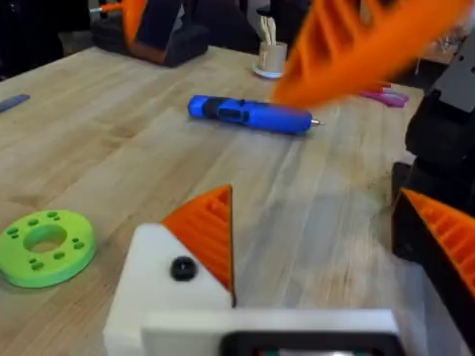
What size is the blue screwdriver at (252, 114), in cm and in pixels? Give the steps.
True span ≈ 20.8 cm
Opposite edges: (188, 102), (311, 125)
Span in the image = √((311 − 188)² + (125 − 102)²) = 125 px
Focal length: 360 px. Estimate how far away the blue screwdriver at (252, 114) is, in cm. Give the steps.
Distance = focal length × true span ÷ span in the image = 360 × 20.8 ÷ 125 = 59.9 cm
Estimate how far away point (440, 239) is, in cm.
12.9
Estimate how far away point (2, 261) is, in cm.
32.1
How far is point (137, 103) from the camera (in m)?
0.645
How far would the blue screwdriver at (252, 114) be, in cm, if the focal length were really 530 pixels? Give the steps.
Distance = focal length × true span ÷ span in the image = 530 × 20.8 ÷ 125 = 88.2 cm
